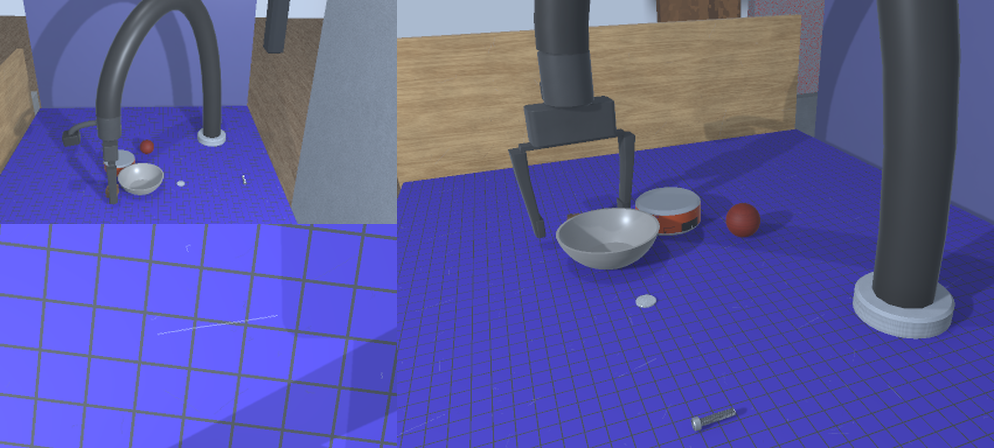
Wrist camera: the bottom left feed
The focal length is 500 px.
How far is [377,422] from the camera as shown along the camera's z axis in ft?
0.503

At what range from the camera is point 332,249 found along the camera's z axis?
0.150 m

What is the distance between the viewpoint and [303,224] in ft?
0.490

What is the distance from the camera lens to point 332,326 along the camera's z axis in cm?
15.1
